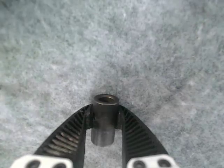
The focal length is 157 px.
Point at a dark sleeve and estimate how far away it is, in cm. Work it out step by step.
Position in the image: (104, 130)
Edges: (99, 145), (107, 94)
Size in pixels = √((107 − 99)² + (145 − 94)²) = 52 px
Physical size ≈ 3.8 cm
Depth = focal length × physical size / size in pixels = 157 × 3.8 / 52 = 11.5 cm
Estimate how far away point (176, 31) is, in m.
0.103
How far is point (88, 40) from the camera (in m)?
0.105
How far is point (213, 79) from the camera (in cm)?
11.4
